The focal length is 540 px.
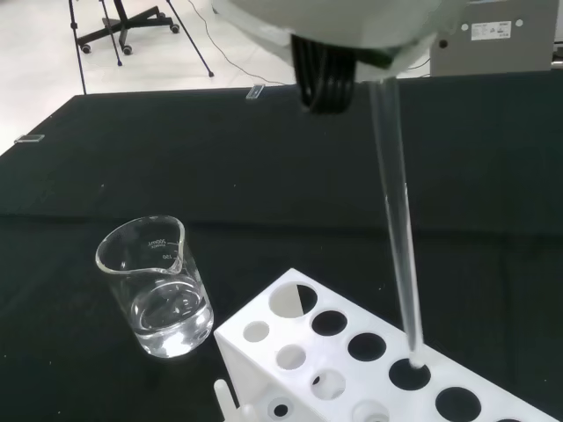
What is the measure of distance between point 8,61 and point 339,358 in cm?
407.0

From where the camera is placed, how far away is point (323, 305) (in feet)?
1.098

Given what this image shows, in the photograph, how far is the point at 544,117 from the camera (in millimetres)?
633

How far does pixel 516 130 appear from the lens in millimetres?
621

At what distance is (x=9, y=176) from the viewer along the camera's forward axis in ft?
2.464

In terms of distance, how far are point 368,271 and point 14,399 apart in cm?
31.0

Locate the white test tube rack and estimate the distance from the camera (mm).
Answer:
(353, 360), 299 mm

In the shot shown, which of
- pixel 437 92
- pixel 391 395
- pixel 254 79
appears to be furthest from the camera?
pixel 254 79

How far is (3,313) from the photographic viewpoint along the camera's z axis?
1.709 feet

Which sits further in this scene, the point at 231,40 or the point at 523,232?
the point at 231,40

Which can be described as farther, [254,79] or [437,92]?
[254,79]

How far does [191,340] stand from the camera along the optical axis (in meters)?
0.438

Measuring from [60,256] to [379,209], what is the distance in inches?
13.48

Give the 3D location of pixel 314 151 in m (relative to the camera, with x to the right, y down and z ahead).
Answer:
(0.037, -0.075, 0.662)

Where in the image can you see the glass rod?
(398, 212)

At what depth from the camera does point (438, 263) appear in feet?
1.553

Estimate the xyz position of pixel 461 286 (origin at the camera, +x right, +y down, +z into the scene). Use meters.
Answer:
(0.147, 0.062, 0.449)

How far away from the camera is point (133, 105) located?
87.5 centimetres

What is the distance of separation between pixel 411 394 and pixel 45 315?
0.371 m
